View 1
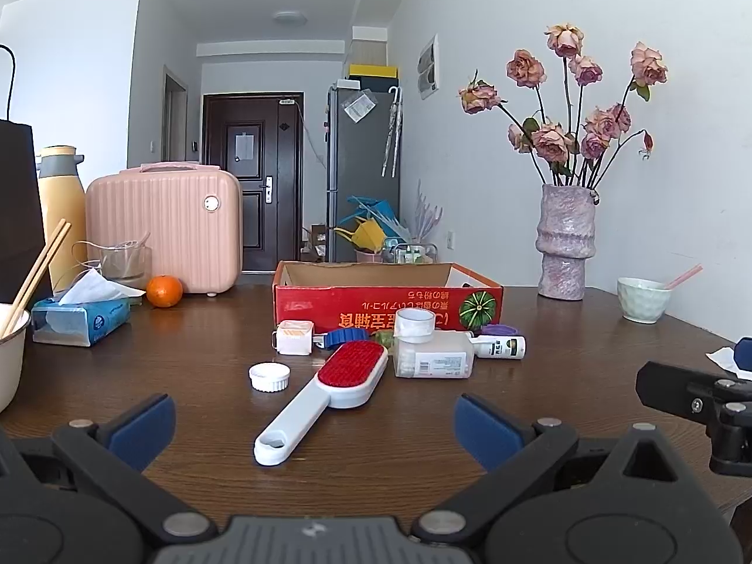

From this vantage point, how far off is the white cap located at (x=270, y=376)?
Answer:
430 millimetres.
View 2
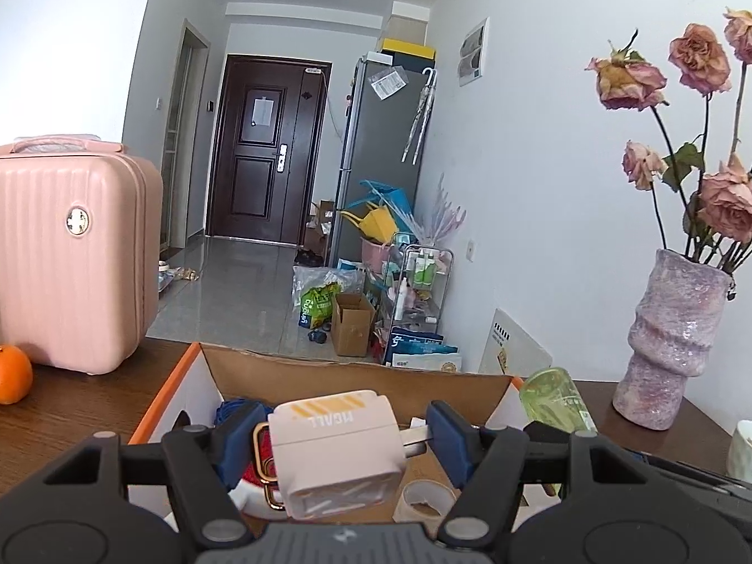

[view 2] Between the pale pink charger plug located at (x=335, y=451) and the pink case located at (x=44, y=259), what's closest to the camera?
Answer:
The pale pink charger plug.
